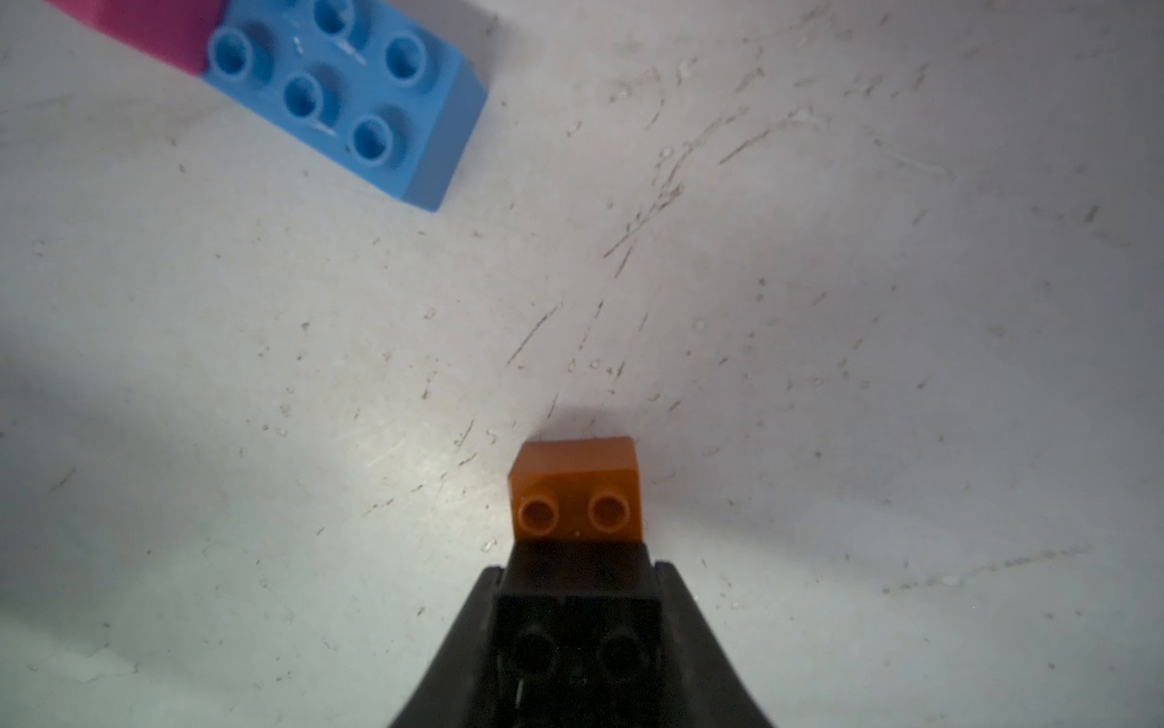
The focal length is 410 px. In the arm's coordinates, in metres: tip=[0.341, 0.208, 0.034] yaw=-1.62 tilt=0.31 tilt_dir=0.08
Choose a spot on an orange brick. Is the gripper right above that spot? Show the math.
Orange brick: pixel (571, 478)
Going straight down, the gripper lands at: (577, 589)
Gap right in the image ≈ -0.002 m
Gap up in the image ≈ 0.024 m
Image right, in the arm's axes = (cos(yaw), sin(yaw)) = (cos(-1.62), sin(-1.62)) = (-0.049, -0.999)
Image up, in the arm's axes = (-sin(yaw), cos(yaw)) = (0.999, -0.049)
Move = gap right × image right + gap up × image up = -0.002 × (-0.049, -0.999) + 0.024 × (0.999, -0.049) = (0.024, 0.001) m
Goal = tip + move = (0.341, 0.208) + (0.024, 0.001) = (0.365, 0.209) m
Distance to move = √(0.024² + 0.001²) = 0.024 m
Lined up (within 0.02 m)? 0.024 ≥ 0.02, so no
